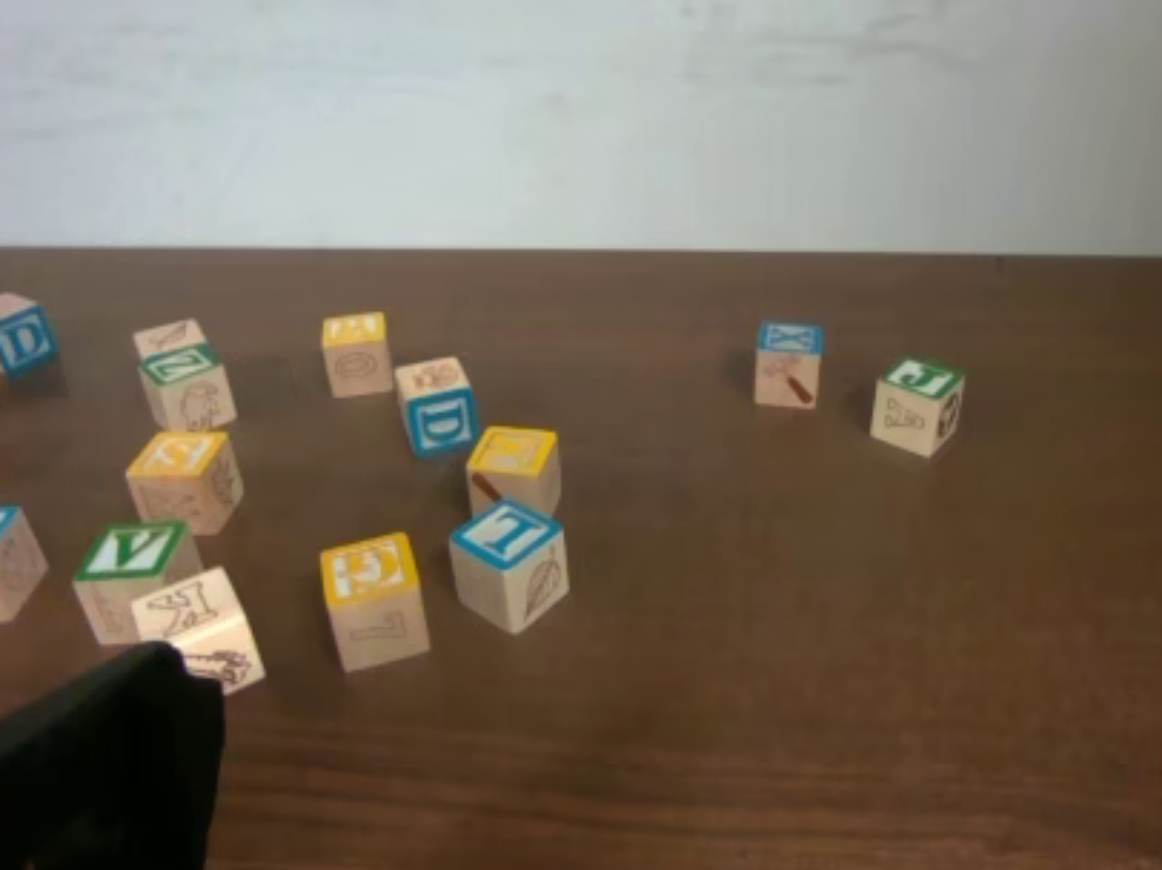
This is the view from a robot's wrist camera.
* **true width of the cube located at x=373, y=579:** 2.9 cm
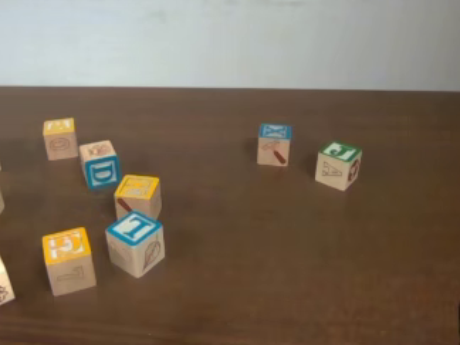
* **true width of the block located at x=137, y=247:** 4.5 cm
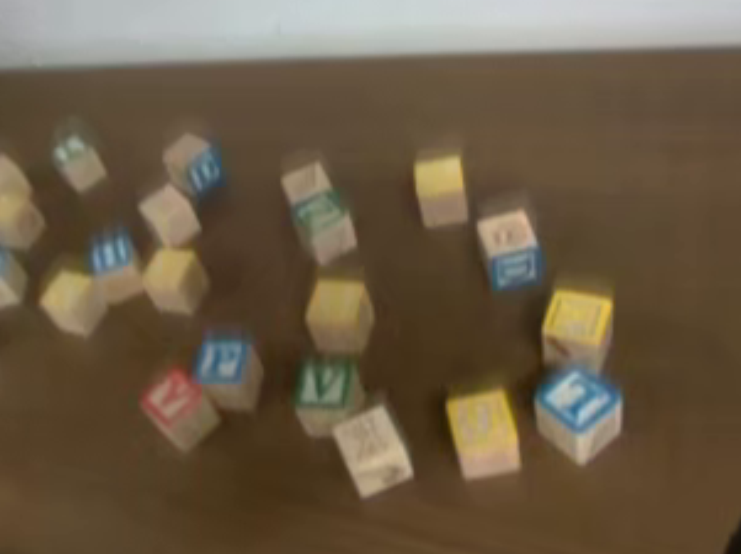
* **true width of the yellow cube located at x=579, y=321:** 3.3 cm
